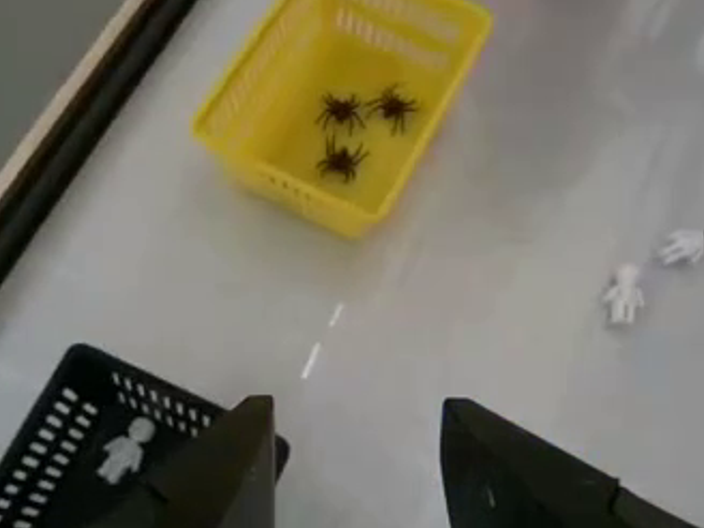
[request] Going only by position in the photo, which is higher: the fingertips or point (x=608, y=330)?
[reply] Point (x=608, y=330).
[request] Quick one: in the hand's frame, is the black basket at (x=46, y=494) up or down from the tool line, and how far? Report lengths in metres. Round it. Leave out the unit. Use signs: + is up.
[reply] -0.14
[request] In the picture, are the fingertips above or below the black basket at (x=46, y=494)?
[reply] Above.
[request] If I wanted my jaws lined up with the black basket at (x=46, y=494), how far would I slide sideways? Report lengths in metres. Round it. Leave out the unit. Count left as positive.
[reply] 0.13
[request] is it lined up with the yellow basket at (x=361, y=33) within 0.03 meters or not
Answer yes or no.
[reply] No.
